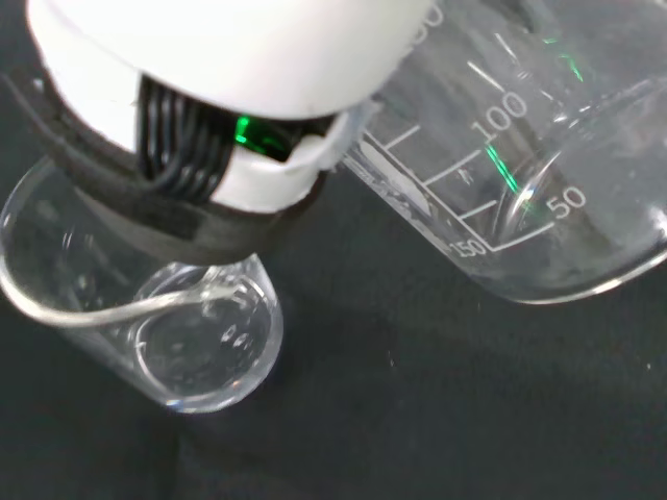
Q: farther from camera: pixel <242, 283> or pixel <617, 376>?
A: Pixel <242, 283>.
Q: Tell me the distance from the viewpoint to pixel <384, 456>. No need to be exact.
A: ~24 centimetres.
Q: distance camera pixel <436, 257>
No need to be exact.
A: ~28 centimetres.
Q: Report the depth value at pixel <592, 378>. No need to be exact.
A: ~24 centimetres.
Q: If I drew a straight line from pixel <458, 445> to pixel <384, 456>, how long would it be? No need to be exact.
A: ~3 centimetres.
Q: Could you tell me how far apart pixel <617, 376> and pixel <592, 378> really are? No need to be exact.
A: ~1 centimetre.
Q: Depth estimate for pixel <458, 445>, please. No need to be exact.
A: ~24 centimetres.
